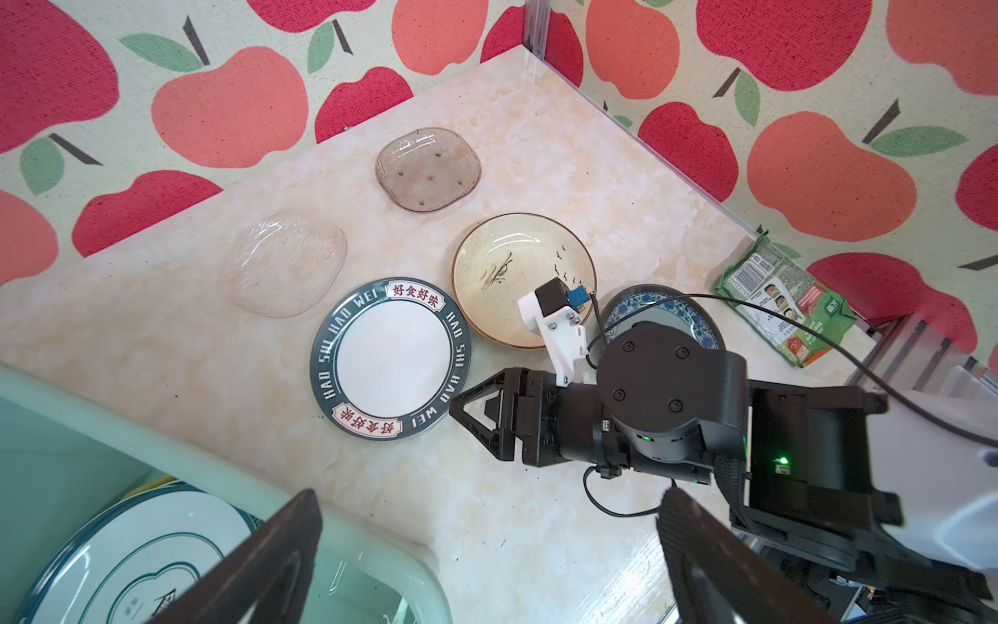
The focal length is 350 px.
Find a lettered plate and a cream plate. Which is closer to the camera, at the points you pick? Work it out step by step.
Lettered plate: at (393, 341), depth ~ 42.3 cm
Cream plate: at (521, 250), depth ~ 47.8 cm
Comparison: 42.3 < 47.8
Closer: lettered plate
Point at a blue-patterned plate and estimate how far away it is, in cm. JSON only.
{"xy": [677, 313], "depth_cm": 43.9}
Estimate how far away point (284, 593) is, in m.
0.080
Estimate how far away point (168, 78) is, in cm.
41.1
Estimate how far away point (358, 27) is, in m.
0.504
